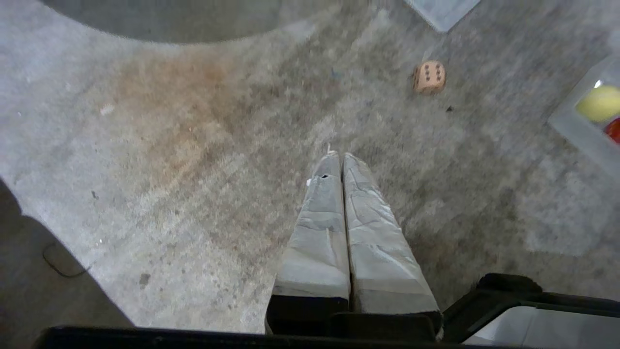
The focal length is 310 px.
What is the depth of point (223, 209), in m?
0.62
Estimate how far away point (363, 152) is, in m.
0.63
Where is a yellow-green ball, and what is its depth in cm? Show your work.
Location: (599, 104)
Opposite edges: (597, 87), (597, 121)
Apparent size = 121 − 87 = 34 px
True size ≈ 6.4 cm
Depth = focal length × true size ÷ apparent size = 310 × 6.4 ÷ 34 = 58.4 cm
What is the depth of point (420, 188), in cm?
62.3
